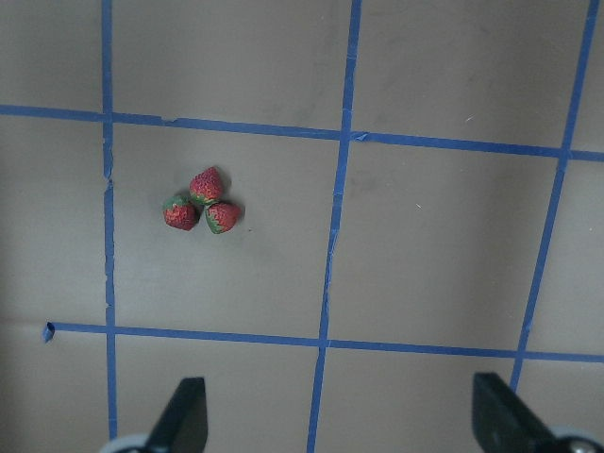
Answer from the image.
Relative to the hand, does the strawberry at [181, 214] fall on the left or right? Answer in JSON.
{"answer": "left"}
Measure how far the strawberry at [181, 214] sits above or below the gripper's centerline in the wrist view. Measure in centimeters. Answer in JSON. Positive means down.
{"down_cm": -4.1}
Quick check: fingertips to the strawberry at [181, 214], along the approach axis, how far, in centimeters? Answer in JSON.
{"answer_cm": 28.9}
